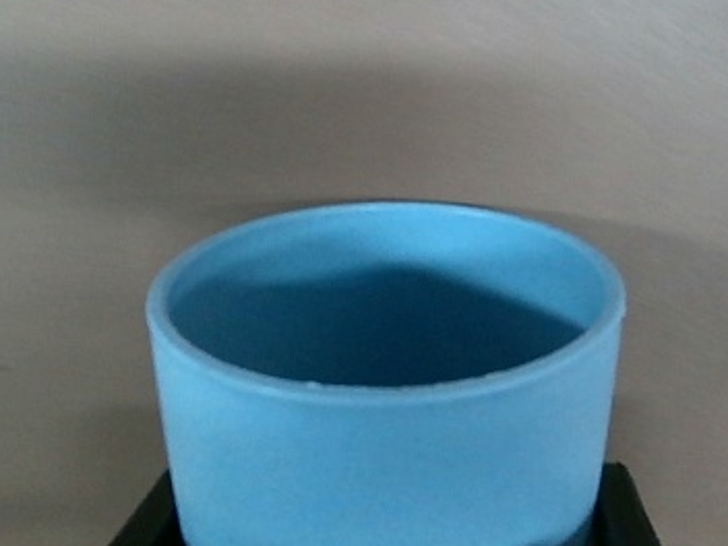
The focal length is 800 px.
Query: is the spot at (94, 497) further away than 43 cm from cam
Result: no
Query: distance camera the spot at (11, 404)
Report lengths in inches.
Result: approx. 7.9 in
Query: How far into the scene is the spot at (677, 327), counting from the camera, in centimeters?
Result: approx. 17.2 cm
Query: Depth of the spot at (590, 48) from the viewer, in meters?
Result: approx. 0.158 m
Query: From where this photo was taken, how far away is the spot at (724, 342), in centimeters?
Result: approx. 17.2 cm
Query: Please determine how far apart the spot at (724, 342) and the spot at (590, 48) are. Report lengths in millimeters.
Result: approx. 72 mm
